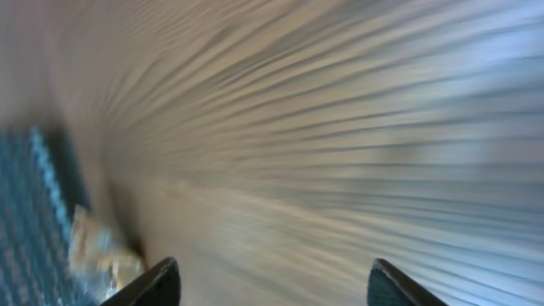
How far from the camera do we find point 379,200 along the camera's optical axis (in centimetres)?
16.1

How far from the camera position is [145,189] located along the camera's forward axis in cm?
38.7

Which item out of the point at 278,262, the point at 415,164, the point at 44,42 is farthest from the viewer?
the point at 44,42

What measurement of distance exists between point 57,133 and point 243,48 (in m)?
0.56

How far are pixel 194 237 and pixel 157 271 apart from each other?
0.26m

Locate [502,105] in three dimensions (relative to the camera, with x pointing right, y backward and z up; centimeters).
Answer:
(8.5, -11.5, 1.8)

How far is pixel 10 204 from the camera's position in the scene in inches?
20.55

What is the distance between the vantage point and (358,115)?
0.16 metres

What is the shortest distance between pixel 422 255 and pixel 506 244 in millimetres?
37

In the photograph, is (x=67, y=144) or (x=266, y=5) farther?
(x=67, y=144)

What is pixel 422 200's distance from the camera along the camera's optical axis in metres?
0.14

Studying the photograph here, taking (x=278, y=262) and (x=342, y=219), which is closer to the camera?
(x=342, y=219)

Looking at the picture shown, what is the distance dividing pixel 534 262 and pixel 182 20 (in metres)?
0.26

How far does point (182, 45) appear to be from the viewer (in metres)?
0.25

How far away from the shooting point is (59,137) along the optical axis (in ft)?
1.96

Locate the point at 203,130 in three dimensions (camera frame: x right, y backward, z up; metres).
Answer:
(-0.057, -0.261, 0.019)

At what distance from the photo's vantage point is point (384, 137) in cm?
15.1

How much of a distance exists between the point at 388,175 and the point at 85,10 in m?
0.41

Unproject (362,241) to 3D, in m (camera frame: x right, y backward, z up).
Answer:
(0.051, -0.175, -0.050)

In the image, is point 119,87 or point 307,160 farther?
point 119,87

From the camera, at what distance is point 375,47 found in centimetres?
14.3

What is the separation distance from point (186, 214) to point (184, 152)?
7.1 cm

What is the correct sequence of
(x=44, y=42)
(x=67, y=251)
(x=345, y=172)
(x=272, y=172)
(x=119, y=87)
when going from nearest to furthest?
1. (x=345, y=172)
2. (x=272, y=172)
3. (x=119, y=87)
4. (x=44, y=42)
5. (x=67, y=251)
